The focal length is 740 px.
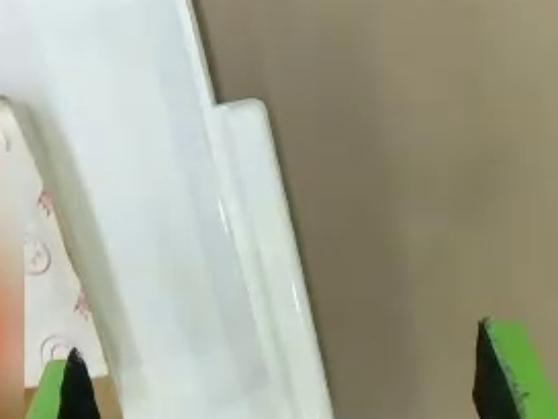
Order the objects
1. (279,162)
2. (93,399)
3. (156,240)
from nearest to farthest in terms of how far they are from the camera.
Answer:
(93,399) < (279,162) < (156,240)

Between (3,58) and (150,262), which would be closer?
(3,58)

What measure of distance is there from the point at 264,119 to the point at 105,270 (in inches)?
3.35

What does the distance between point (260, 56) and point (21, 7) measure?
0.271 feet

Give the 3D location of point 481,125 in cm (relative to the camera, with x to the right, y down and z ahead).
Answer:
(6.9, -2.7, 24.4)

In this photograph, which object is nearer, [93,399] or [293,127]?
[93,399]

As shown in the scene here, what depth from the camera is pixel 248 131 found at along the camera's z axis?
22.4cm

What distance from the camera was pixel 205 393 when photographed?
276 mm

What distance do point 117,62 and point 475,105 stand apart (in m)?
0.120

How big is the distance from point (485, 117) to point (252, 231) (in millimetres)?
87

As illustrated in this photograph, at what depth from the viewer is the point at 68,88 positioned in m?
0.240

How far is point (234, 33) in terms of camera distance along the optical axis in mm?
237

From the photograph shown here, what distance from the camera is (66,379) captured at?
13.0 centimetres

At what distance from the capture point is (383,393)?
11.08 inches

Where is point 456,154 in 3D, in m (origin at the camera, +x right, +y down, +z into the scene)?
(0.061, -0.018, 0.248)

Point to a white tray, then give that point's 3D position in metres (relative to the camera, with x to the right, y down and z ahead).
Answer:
[240,258], at (-0.012, 0.016, 0.240)

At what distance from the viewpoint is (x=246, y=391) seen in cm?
27.3

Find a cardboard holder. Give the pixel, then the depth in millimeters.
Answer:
[5, 133], 232 millimeters

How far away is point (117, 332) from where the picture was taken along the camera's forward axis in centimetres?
26.9
